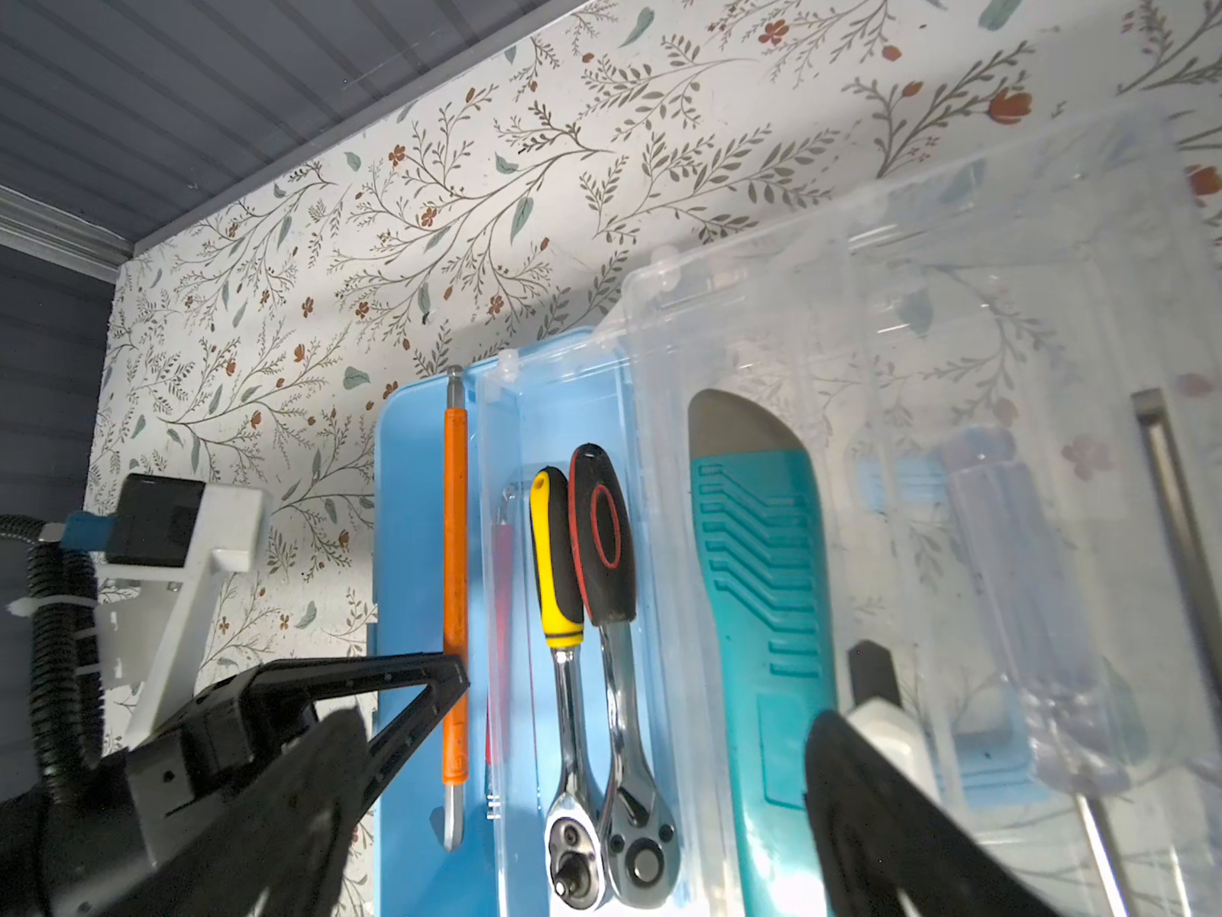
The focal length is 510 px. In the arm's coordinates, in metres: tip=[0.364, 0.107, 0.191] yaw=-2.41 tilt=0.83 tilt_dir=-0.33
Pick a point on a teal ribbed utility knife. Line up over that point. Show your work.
Teal ribbed utility knife: pixel (756, 494)
Spot straight below the gripper: (750, 637)
Offset right in the image ≈ 0.026 m
Offset up in the image ≈ 0.047 m
Image right, in the arm's axes = (cos(yaw), sin(yaw)) = (cos(-2.41), sin(-2.41)) = (-0.744, -0.668)
Image up, in the arm's axes = (-sin(yaw), cos(yaw)) = (0.668, -0.744)
Move = offset right × image right + offset up × image up = 0.026 × (-0.744, -0.668) + 0.047 × (0.668, -0.744) = (0.012, -0.052) m
Target = tip + move = (0.364, 0.107) + (0.012, -0.052) = (0.376, 0.055) m
Distance to move = √(0.012² + (-0.052)²) = 0.053 m
Lined up before moving (within 0.02 m)? 0.053 ≥ 0.02, so no
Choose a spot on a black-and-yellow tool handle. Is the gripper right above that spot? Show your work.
Black-and-yellow tool handle: pixel (562, 613)
Spot straight below the gripper: (750, 637)
Offset right in the image ≈ -0.054 m
Offset up in the image ≈ 0.015 m
Image right, in the arm's axes = (cos(yaw), sin(yaw)) = (cos(-2.41), sin(-2.41)) = (-0.744, -0.668)
Image up, in the arm's axes = (-sin(yaw), cos(yaw)) = (0.668, -0.744)
Move = offset right × image right + offset up × image up = -0.054 × (-0.744, -0.668) + 0.015 × (0.668, -0.744) = (0.050, 0.025) m
Target = tip + move = (0.364, 0.107) + (0.050, 0.025) = (0.414, 0.132) m
Distance to move = √(0.050² + 0.025²) = 0.056 m
Lined up (within 0.02 m)? 0.056 ≥ 0.02, so no
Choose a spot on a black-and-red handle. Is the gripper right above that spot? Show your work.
Black-and-red handle: pixel (598, 504)
Spot straight below the gripper: (750, 637)
Offset right in the image ≈ -0.036 m
Offset up in the image ≈ 0.053 m
Image right, in the arm's axes = (cos(yaw), sin(yaw)) = (cos(-2.41), sin(-2.41)) = (-0.744, -0.668)
Image up, in the arm's axes = (-sin(yaw), cos(yaw)) = (0.668, -0.744)
Move = offset right × image right + offset up × image up = -0.036 × (-0.744, -0.668) + 0.053 × (0.668, -0.744) = (0.062, -0.015) m
Target = tip + move = (0.364, 0.107) + (0.062, -0.015) = (0.426, 0.092) m
Distance to move = √(0.062² + (-0.015)²) = 0.064 m
Lined up (within 0.02 m)? 0.064 ≥ 0.02, so no
